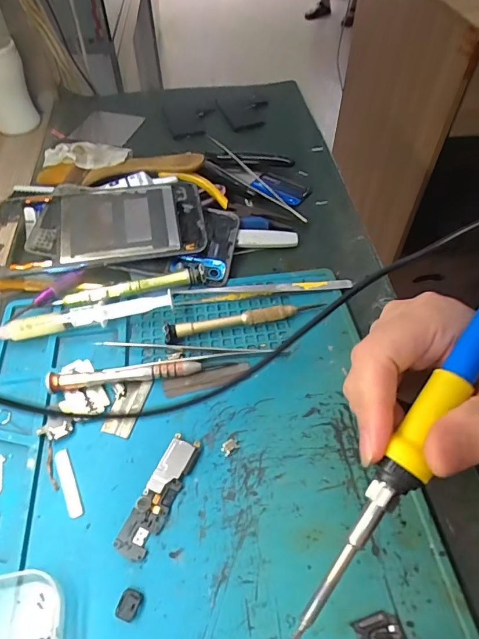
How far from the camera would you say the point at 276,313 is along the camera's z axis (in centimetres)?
29.6

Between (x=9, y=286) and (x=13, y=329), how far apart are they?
0.185 ft

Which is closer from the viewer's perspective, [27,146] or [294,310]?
[294,310]

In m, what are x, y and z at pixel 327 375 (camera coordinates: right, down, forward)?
(0.058, 0.036, 0.273)

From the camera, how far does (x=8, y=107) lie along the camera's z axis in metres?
0.454

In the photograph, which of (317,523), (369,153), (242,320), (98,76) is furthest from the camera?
(369,153)

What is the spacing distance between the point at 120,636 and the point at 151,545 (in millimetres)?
38

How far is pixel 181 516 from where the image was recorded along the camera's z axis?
0.221 metres

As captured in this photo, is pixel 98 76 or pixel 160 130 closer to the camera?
pixel 160 130

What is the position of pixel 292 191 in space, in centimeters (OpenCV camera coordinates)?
(5.0, -12.1, 39.4)

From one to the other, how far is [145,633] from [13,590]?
0.217 ft

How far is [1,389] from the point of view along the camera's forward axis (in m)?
0.266

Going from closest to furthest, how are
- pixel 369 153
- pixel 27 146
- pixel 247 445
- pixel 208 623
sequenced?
pixel 208 623, pixel 247 445, pixel 27 146, pixel 369 153

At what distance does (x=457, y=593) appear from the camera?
198 mm

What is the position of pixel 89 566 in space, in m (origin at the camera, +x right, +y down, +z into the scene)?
(-0.074, 0.122, 0.206)

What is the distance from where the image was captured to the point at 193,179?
1.247 feet

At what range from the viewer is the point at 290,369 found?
277mm

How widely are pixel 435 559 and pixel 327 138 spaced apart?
5.308 ft

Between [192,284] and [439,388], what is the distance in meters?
0.187

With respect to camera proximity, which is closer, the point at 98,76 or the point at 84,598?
the point at 84,598

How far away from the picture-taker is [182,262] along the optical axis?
32.7 centimetres

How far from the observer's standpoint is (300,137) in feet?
1.503

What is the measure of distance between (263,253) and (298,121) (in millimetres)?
210
